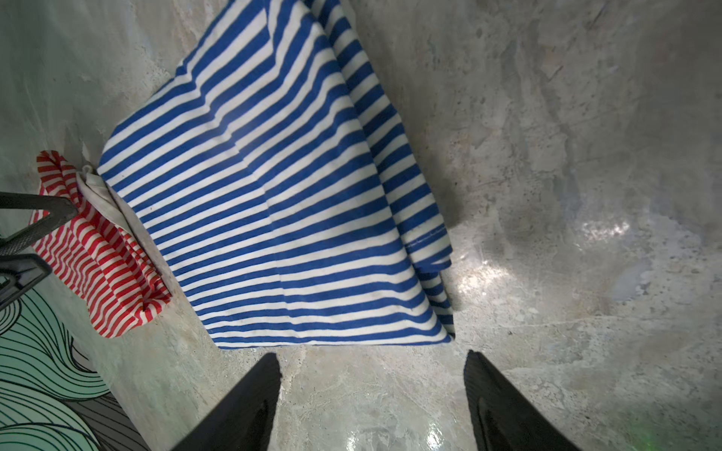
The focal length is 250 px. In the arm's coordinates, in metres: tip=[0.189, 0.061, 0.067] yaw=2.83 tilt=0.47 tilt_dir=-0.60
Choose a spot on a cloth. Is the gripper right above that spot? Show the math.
Cloth: at (261, 168)
Where the gripper would land: (399, 307)
Gap right in the image: about -0.083 m
Gap up in the image: about 0.058 m
Image right, in the arm's axes = (cos(yaw), sin(yaw)) = (cos(2.83), sin(2.83)) = (-0.952, 0.307)
Image up, in the arm's axes = (-sin(yaw), cos(yaw)) = (-0.307, -0.952)
Move = gap right * image right + gap up * image up = -0.083 * (-0.952, 0.307) + 0.058 * (-0.307, -0.952) = (0.061, -0.081) m
New position = tip + move = (0.189, 0.061) + (0.061, -0.081) = (0.250, -0.020) m
Distance to move = sqrt(0.061^2 + (-0.081)^2) = 0.101 m
Lined up (within 0.02 m)? 0.101 >= 0.02, so no
